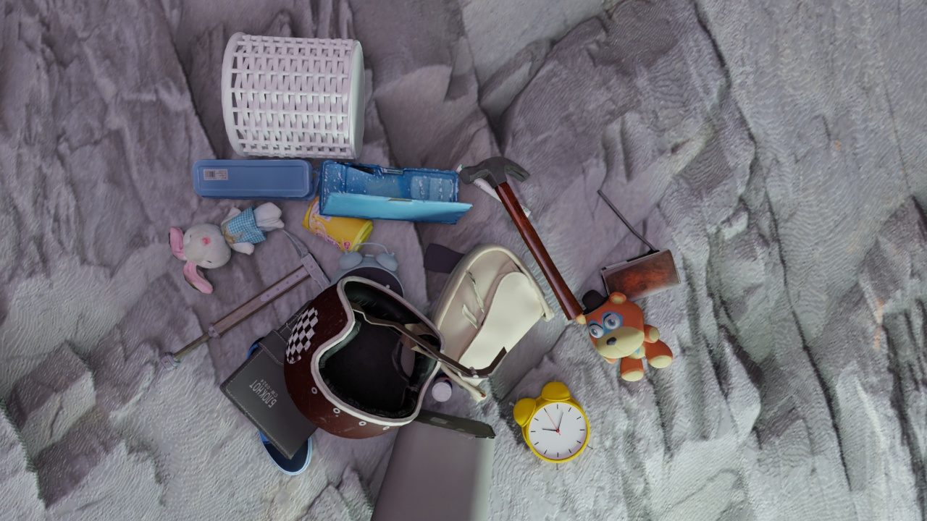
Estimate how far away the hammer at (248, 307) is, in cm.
113.0
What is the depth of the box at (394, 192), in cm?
105.8
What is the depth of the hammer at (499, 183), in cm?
109.7
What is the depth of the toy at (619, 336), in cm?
111.2
